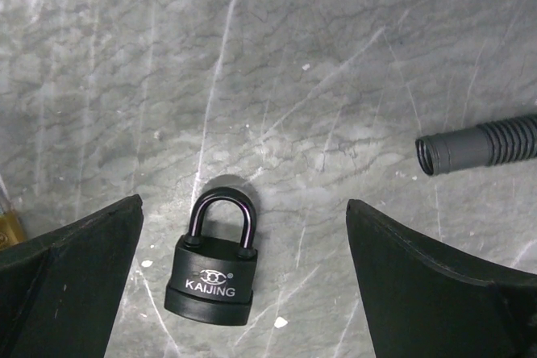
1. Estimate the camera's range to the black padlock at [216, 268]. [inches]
8.5
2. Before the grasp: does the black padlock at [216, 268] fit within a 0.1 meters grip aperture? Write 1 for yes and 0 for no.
1
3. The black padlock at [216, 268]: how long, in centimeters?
8.8
